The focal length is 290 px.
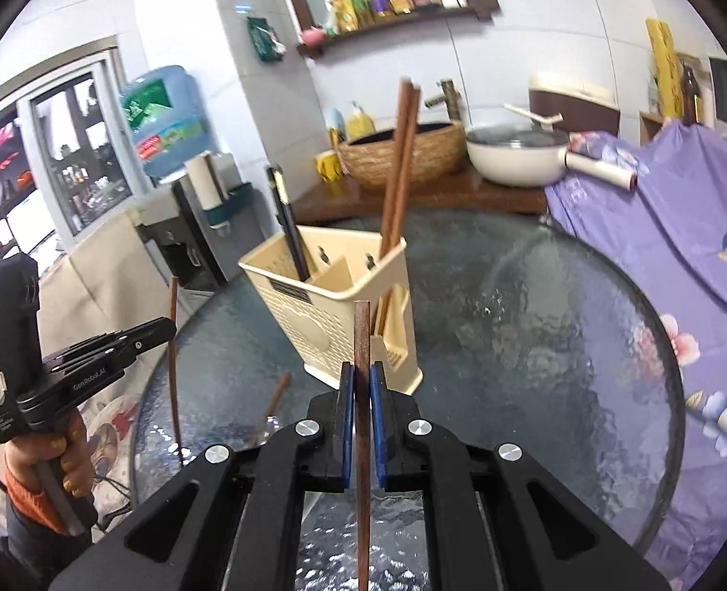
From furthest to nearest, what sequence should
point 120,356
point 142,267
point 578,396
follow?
point 142,267 > point 578,396 > point 120,356

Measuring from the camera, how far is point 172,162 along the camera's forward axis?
2.464ft

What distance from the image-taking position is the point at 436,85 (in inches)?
33.21

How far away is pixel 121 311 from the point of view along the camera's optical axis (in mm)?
832

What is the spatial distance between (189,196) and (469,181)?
32.63 inches

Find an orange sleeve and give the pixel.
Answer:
[28,499]

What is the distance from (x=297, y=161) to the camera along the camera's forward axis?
98.2 cm

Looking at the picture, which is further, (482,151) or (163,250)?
(163,250)

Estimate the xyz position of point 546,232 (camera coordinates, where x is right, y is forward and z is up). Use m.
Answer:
(0.331, 0.447, 0.113)

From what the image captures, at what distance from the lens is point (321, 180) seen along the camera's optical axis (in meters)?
1.108

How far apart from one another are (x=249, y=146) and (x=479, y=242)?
0.806 meters

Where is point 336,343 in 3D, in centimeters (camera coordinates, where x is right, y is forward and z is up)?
(-2.1, 22.9, -3.8)

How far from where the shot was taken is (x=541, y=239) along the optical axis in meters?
0.436

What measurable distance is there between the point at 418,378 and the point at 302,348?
0.410 feet

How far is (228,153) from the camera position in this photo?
888 millimetres

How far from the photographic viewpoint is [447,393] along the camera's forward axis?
0.895 feet

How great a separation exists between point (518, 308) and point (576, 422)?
0.169 meters

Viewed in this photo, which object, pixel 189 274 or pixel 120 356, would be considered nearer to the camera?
pixel 120 356
